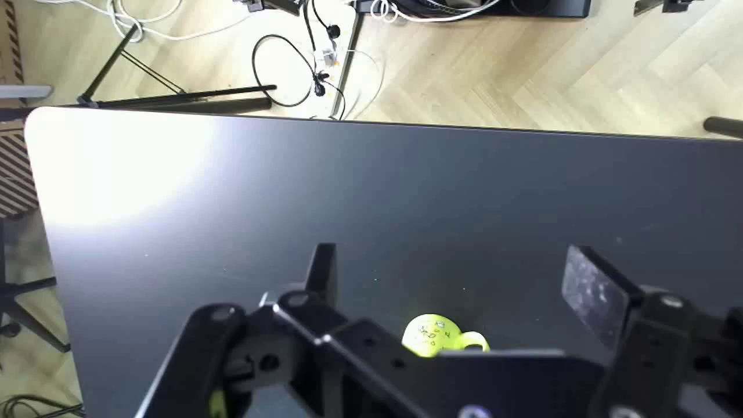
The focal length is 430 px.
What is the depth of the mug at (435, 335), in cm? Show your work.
Real span ~ 10.4 cm
Endpoints: (403, 335), (483, 335)
Span in the image = 483 - 403 = 80 px
Depth = focal length * real span / span in the image = 430 * 10.4 / 80 = 55.9 cm
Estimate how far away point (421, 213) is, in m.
0.552
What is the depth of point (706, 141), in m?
0.455
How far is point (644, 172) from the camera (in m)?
0.476
